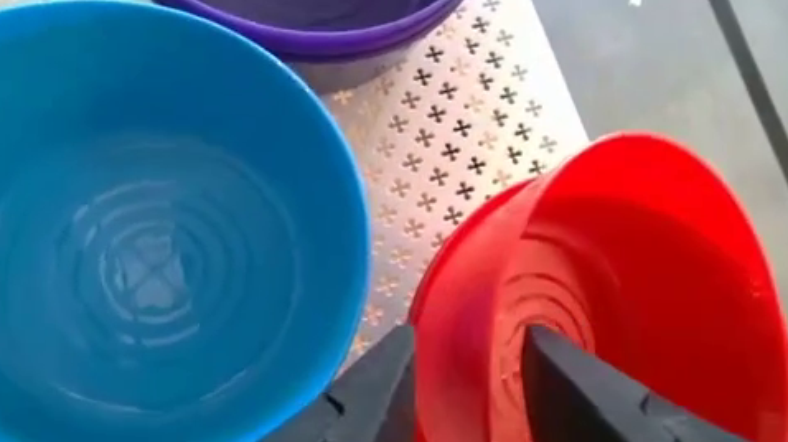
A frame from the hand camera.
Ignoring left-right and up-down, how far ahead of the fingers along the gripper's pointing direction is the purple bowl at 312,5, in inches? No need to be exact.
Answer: approx. 5 in
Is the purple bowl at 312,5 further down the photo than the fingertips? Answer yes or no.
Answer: no
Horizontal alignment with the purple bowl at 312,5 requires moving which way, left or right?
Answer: left
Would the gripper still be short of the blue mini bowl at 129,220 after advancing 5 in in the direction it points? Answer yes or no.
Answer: no
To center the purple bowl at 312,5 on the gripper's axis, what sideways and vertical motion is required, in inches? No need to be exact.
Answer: 2 in left; 3 in up
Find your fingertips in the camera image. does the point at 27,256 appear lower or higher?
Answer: higher
